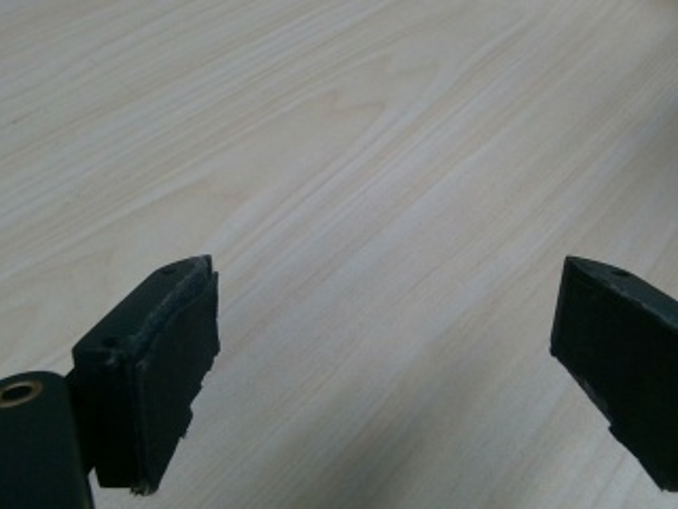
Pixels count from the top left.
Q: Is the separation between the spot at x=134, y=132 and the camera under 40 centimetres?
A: Yes
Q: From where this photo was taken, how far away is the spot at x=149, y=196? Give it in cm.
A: 18.6 centimetres
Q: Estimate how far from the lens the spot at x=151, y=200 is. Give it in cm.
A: 18.5 centimetres
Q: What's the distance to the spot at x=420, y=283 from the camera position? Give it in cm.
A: 16.6 centimetres
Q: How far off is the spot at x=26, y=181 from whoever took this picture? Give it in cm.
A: 19.0 centimetres
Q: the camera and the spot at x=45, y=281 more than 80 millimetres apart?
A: Yes
